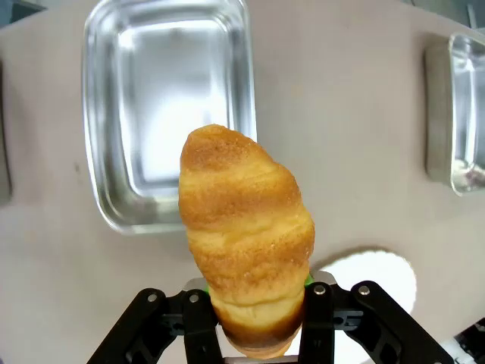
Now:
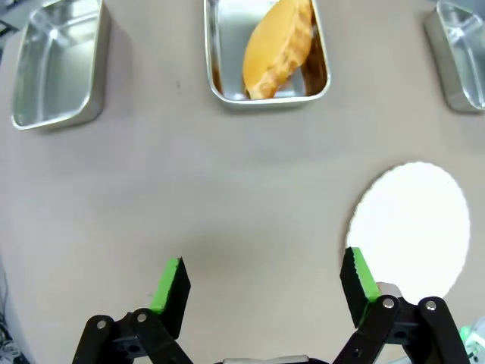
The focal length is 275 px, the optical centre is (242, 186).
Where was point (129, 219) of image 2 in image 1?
[61, 297]
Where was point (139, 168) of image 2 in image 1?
[57, 256]
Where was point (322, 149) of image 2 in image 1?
hidden
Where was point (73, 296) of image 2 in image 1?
[32, 343]
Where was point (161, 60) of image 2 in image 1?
[55, 133]
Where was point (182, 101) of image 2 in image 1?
[85, 189]
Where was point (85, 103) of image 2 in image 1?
out of view
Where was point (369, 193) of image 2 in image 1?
hidden
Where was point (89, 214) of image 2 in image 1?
[26, 288]
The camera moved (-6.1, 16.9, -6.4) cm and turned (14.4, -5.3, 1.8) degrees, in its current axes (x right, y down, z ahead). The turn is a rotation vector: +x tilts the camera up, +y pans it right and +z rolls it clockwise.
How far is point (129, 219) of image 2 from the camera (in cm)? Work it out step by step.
Same point in image 1: (61, 297)
Lens distortion: too large to triangulate
Estimated depth ≈ 30.8 cm
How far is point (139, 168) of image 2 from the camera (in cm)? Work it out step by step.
Same point in image 1: (57, 256)
Lens distortion: too large to triangulate
Estimated depth ≈ 30.8 cm
